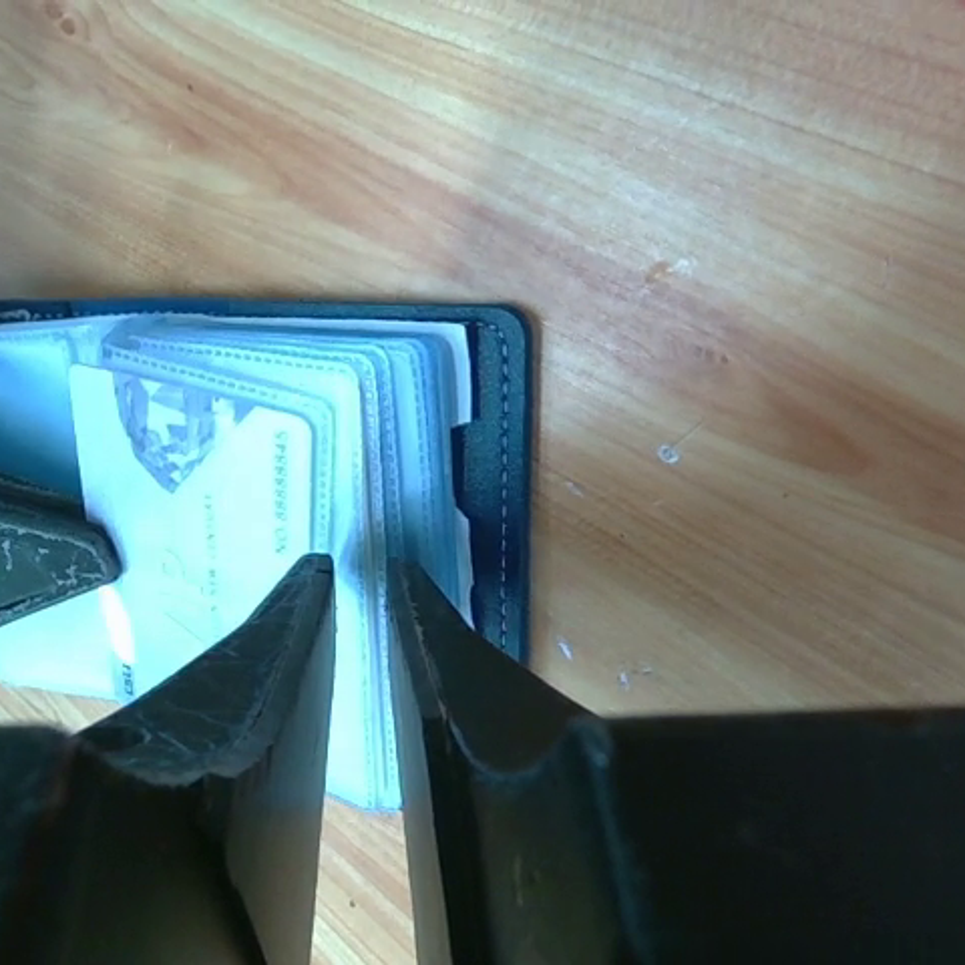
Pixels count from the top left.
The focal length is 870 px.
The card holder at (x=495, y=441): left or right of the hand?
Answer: right
